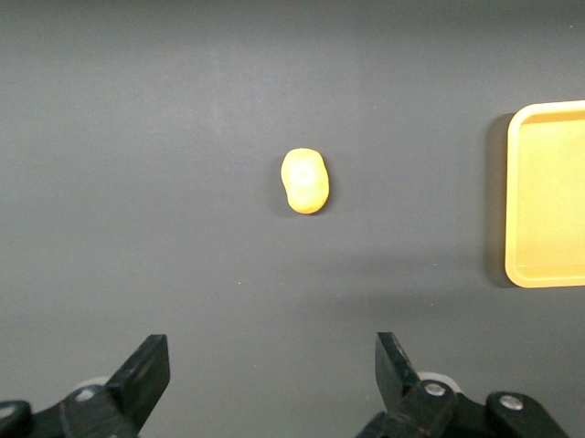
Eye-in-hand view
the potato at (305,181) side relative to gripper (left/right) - right
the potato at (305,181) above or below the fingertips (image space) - above
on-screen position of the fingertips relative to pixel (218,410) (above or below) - above
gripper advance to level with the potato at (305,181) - 33 centimeters
